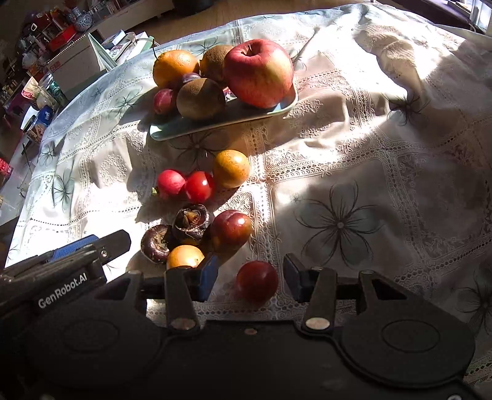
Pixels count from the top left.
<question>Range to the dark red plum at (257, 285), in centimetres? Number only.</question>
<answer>17</answer>
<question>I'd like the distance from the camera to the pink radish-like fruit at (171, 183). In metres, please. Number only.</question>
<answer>0.23</answer>
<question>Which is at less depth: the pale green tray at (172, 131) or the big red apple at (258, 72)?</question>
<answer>big red apple</answer>
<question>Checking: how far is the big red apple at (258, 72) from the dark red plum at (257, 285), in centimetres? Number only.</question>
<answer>19</answer>
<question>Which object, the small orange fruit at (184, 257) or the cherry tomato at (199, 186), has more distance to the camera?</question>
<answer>cherry tomato</answer>
